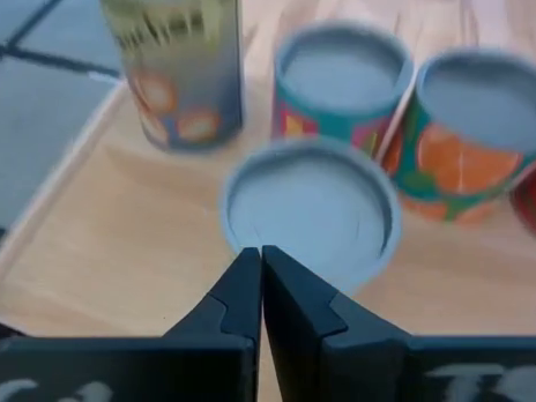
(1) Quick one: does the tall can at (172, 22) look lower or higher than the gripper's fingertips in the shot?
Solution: Higher.
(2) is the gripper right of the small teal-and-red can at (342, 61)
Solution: Nope.
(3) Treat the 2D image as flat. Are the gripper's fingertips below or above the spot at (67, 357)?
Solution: Above.
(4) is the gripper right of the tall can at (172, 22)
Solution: Yep.
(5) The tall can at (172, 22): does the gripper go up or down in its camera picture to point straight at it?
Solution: Up.
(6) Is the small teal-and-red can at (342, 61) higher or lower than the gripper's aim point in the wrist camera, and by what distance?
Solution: 5.6 centimeters up.
